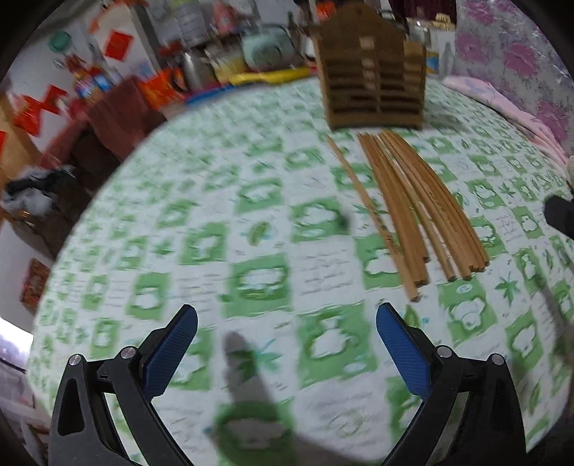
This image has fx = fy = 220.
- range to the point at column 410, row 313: 11.4 cm.
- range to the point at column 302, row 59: 70.7 cm.
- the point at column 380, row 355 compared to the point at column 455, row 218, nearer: The point at column 380, row 355.
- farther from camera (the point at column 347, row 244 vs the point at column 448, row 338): The point at column 347, row 244.
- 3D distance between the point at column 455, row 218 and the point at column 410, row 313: 9.5 cm.
